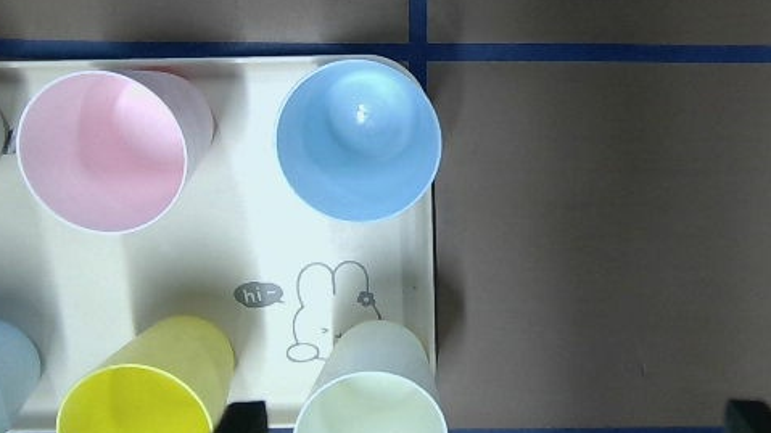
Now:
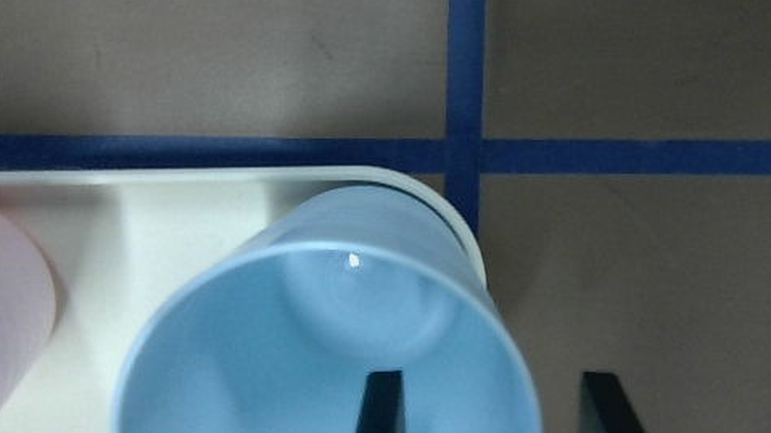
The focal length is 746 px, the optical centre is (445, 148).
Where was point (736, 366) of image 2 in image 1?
[560, 162]
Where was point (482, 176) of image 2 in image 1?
[427, 62]
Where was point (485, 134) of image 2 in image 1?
[428, 41]
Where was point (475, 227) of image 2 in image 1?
[425, 88]
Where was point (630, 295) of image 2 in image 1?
[504, 124]
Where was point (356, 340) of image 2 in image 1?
[364, 148]
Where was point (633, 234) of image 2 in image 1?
[504, 92]
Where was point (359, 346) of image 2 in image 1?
[366, 151]
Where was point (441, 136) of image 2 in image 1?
[406, 42]
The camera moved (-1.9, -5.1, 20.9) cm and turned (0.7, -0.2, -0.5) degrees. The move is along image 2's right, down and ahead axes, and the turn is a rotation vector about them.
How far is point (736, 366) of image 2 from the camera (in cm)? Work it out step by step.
In image 1: (560, 162)
Lens distortion: small
Without the rotation = (560, 162) rotated by (-0.7, 0.2, 0.5) degrees = (563, 172)
Shift in y = 172 - 366 = -194 px
Pixels from centre = 172 - 148 = 24 px
Depth = (focal length * move down - pixels from centre * move ahead) / shift = (746 * (-5.1) - 24 * 20.9) / (-194) = (-3804.6 - 501.6) / (-194) = -4306.2 / (-194) = 22.2 cm
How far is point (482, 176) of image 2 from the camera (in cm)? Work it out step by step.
In image 1: (427, 62)
Lens distortion: small
Without the rotation = (427, 62) rotated by (-0.7, 0.2, 0.5) degrees = (430, 71)
Shift in y = 71 - 176 = -105 px
Pixels from centre = 71 - 148 = -77 px
Depth = (focal length * move down - pixels from centre * move ahead) / shift = (746 * (-5.1) - (-77) * 20.9) / (-105) = (-3804.6 - (-1609.3)) / (-105) = -2195.3 / (-105) = 20.9 cm
